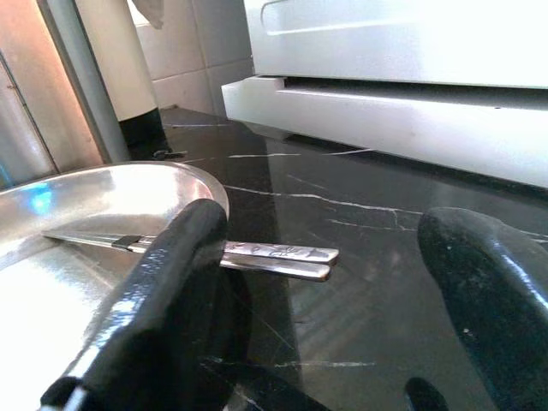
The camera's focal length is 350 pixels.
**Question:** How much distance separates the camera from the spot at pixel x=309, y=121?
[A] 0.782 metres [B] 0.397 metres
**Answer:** B

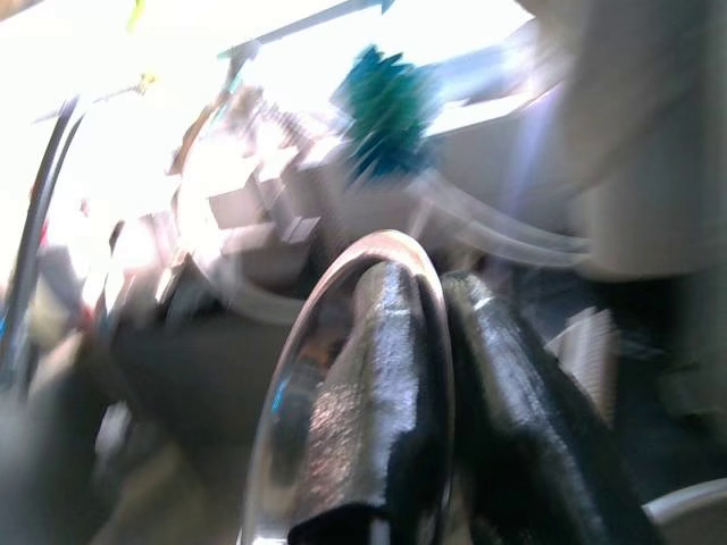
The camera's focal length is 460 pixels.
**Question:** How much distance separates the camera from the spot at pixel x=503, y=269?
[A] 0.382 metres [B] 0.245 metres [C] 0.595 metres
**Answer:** A

